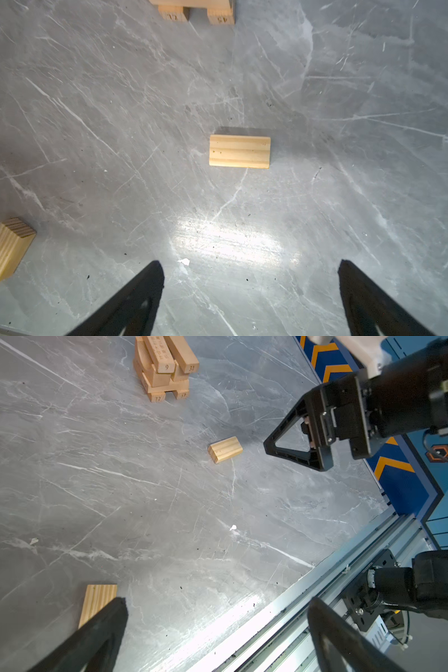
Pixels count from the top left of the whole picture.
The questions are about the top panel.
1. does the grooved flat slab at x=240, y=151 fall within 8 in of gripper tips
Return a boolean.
True
